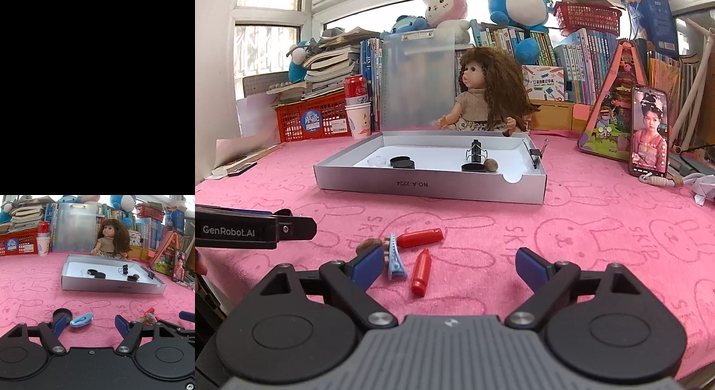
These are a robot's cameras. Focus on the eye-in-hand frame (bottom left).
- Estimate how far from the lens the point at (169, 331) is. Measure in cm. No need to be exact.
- ~8 centimetres
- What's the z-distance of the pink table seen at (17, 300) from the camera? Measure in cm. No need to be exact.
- ~19 centimetres
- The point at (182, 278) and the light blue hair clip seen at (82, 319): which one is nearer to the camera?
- the light blue hair clip seen at (82, 319)
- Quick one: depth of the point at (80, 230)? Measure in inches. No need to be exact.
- ~22 inches
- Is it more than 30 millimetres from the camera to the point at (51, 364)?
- yes
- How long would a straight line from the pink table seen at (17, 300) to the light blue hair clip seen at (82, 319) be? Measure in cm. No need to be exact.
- ~15 centimetres
